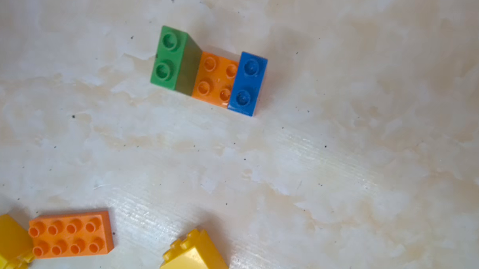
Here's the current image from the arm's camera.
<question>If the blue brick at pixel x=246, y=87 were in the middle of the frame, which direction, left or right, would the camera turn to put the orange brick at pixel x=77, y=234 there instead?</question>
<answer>left</answer>
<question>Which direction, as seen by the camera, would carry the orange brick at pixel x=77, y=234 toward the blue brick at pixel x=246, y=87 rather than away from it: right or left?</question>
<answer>right</answer>
